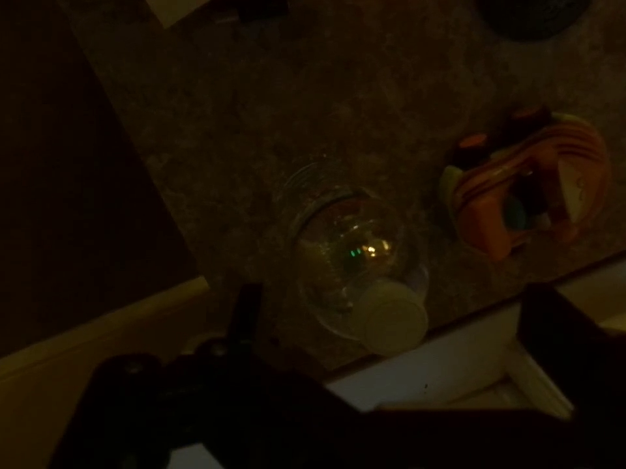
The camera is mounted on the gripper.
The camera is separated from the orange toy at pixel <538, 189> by 32 centimeters.
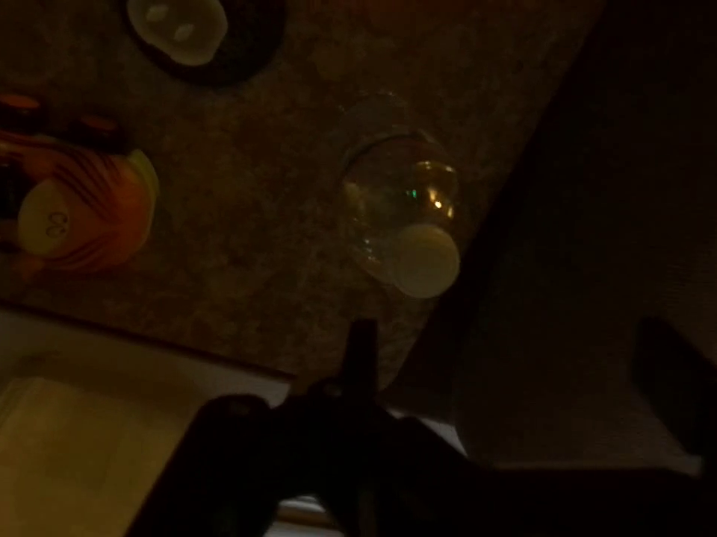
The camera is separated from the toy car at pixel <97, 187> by 33 centimeters.
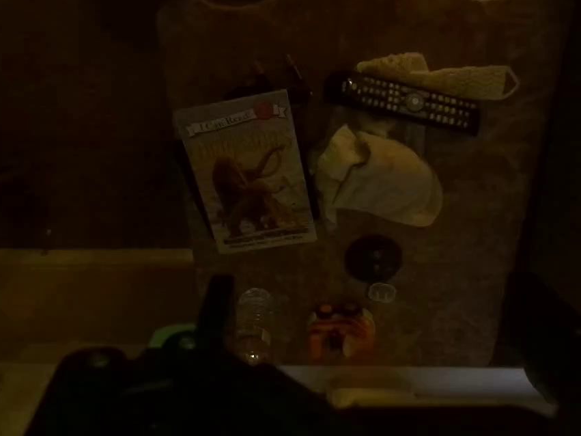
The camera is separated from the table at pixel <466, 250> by 81 centimeters.
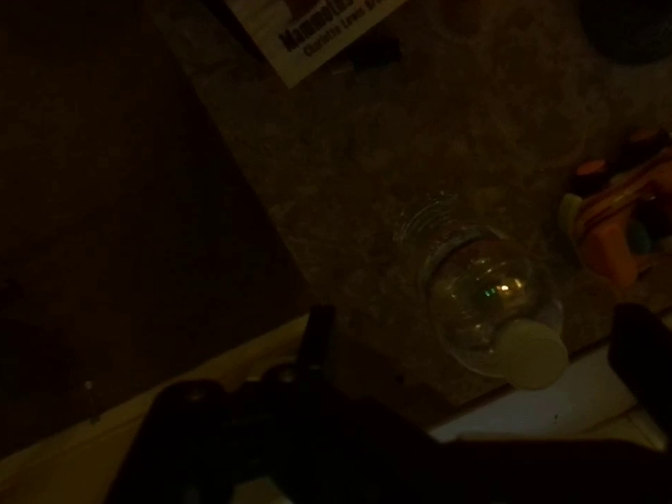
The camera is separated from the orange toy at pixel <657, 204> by 32 centimeters.
